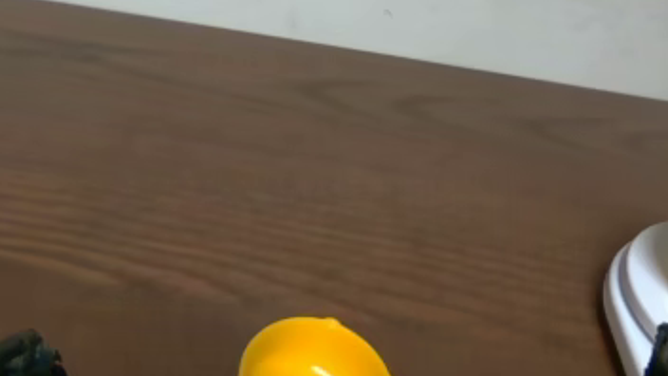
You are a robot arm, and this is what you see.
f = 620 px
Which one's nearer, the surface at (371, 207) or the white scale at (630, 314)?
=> white scale at (630, 314)
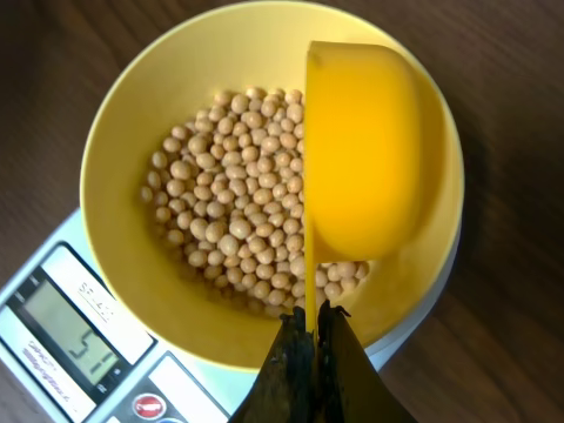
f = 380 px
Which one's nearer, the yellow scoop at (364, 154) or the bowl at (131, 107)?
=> yellow scoop
